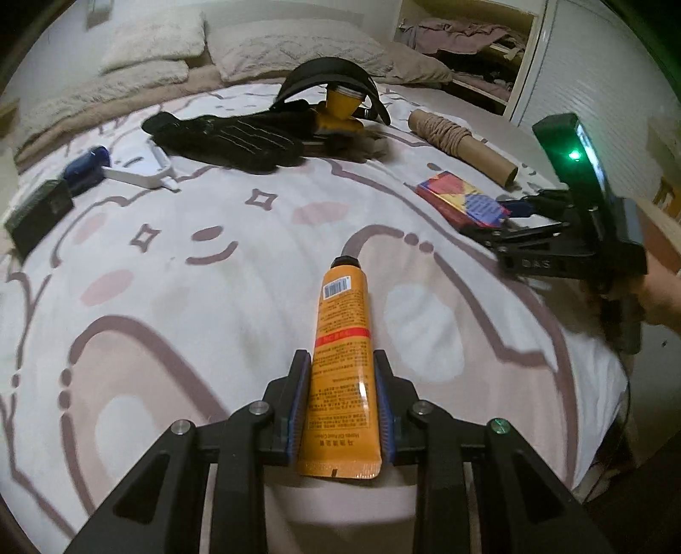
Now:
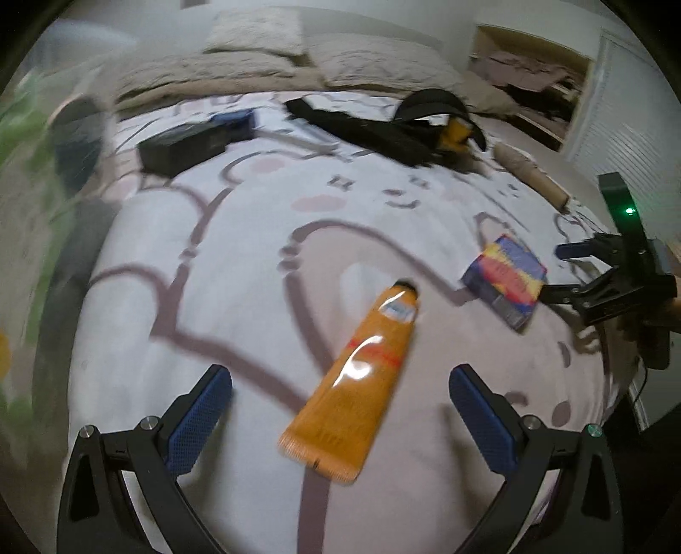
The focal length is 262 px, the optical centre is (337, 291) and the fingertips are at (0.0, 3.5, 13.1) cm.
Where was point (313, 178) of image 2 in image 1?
[118, 239]
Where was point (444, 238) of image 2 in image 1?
[257, 318]
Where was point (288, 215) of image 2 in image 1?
[74, 317]
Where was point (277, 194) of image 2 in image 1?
[76, 280]
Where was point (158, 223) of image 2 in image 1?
[5, 335]
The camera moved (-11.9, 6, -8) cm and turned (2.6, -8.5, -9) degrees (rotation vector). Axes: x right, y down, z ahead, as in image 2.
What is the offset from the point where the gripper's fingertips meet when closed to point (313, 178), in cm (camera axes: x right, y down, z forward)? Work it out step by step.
Match in image 1: (118, 239)
Lens distortion: too large to triangulate
Depth ≈ 25.9 cm
Right of the camera ≈ -2.6 cm
Down from the camera ≈ -11.9 cm
Offset = (right, down, depth) − fingertips = (-2.6, -11.9, 25.9) − (0.0, 3.5, 13.1) = (-2.6, -15.4, 12.8) cm
If I closed now, would that point be between the fingertips? no
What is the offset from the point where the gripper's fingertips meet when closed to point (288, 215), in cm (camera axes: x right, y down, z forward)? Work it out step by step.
Match in image 1: (74, 317)
Lens distortion: too large to triangulate
Depth ≈ 21.0 cm
Right of the camera ≈ -4.1 cm
Down from the camera ≈ -6.3 cm
Offset = (right, down, depth) − fingertips = (-4.1, -6.3, 21.0) − (0.0, 3.5, 13.1) = (-4.1, -9.8, 7.9) cm
If I closed now, would that point be between the fingertips? no
